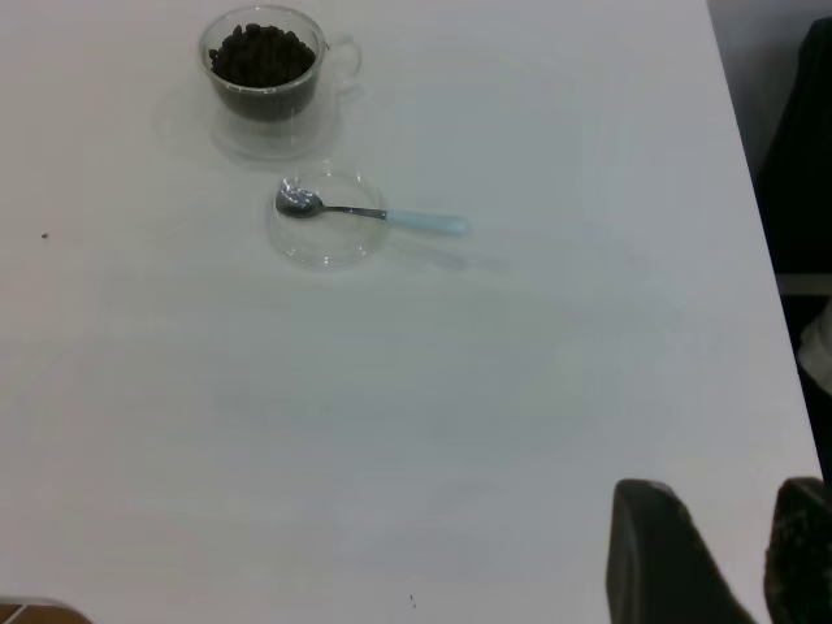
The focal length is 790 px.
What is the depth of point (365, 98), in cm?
62.3
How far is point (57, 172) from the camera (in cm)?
57.1
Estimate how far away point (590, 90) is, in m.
0.639
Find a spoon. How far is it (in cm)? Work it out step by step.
Position in the image: (295, 202)
Endpoints: (276, 199), (461, 233)
Span in pixels = √((461 - 276)² + (233 - 199)²) = 188 px
Real span ≈ 13.4 cm
Depth = focal length · real span / span in pixels = 790 · 13.4 / 188 = 56.3 cm
